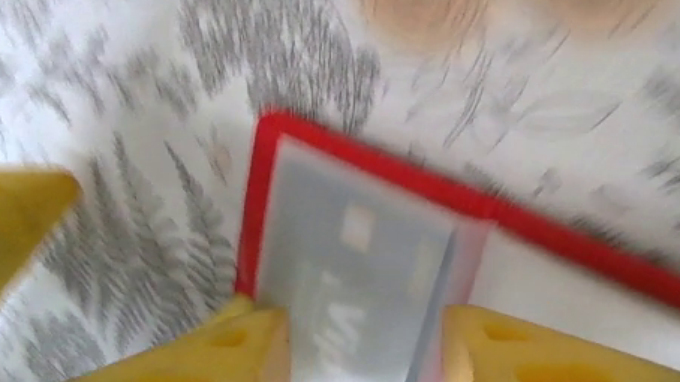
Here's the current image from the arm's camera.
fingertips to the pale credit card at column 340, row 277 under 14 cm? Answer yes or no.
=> Yes.
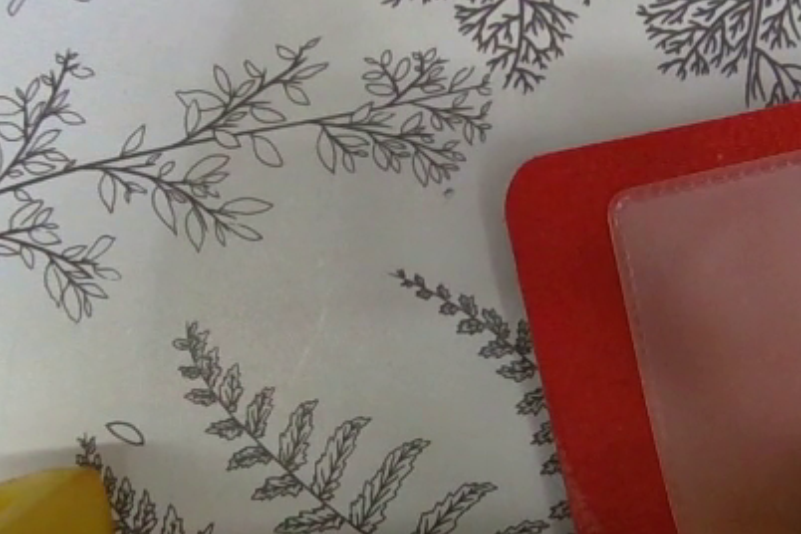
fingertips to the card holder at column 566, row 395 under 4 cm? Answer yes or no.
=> Yes.
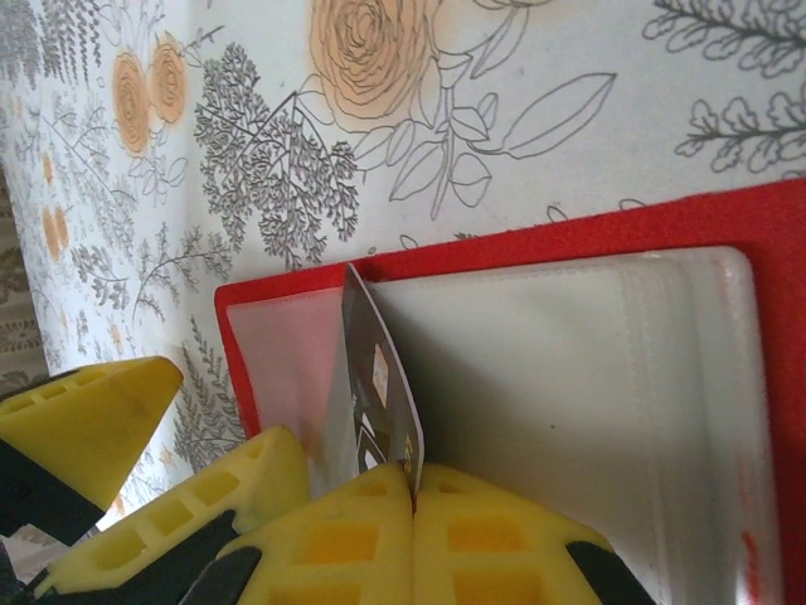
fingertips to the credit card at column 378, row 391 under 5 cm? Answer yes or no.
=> Yes.
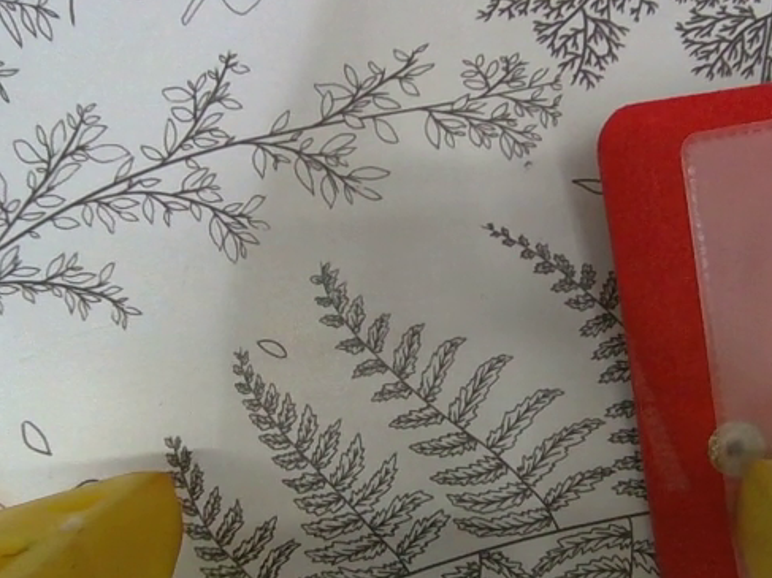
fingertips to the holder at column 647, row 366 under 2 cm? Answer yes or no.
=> No.
